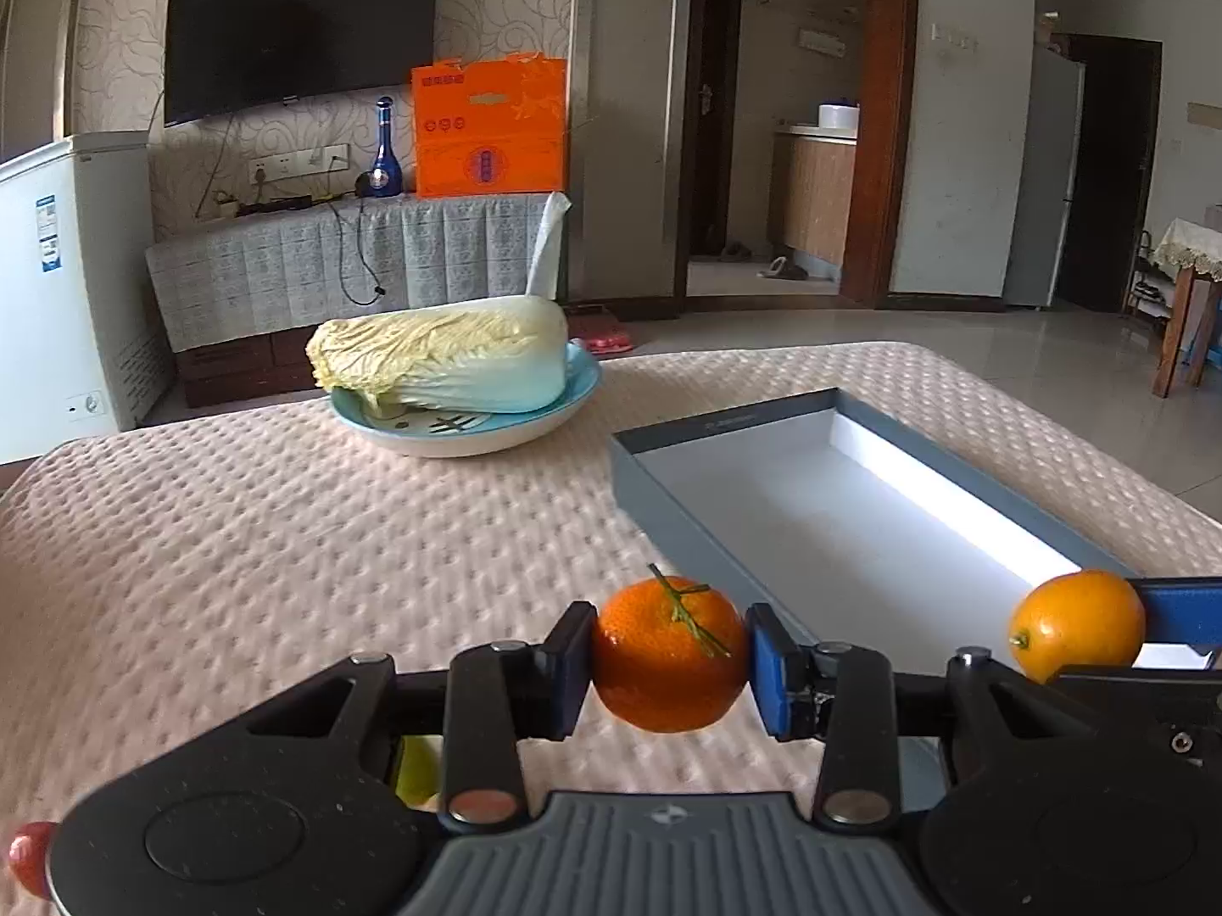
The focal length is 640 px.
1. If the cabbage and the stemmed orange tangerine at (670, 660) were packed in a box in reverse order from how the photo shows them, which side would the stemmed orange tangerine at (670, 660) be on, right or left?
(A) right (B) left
B
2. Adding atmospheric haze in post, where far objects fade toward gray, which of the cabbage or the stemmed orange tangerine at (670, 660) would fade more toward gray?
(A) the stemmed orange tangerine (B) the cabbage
B
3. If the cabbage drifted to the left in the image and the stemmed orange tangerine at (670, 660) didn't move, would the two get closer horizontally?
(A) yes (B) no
B
